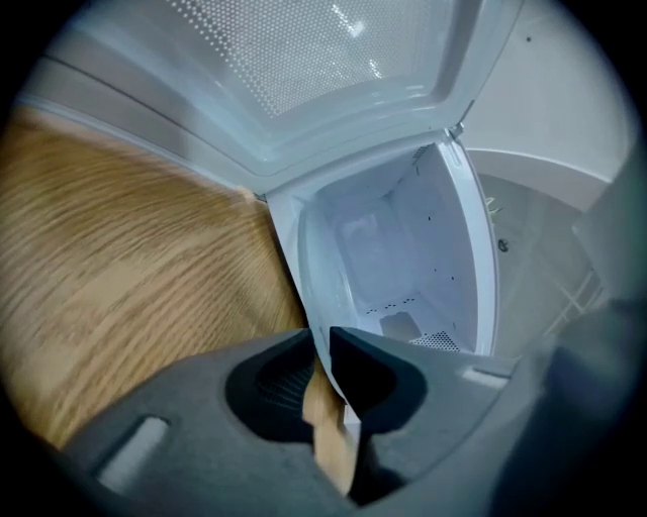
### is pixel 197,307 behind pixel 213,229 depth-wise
no

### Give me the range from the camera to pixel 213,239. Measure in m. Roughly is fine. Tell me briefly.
About 0.10 m from the camera.

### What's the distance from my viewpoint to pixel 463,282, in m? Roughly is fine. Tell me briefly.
Looks like 0.17 m.

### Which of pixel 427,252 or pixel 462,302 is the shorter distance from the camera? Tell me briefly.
I'd say pixel 462,302.

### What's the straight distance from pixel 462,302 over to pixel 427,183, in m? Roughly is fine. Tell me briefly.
approx 0.18 m

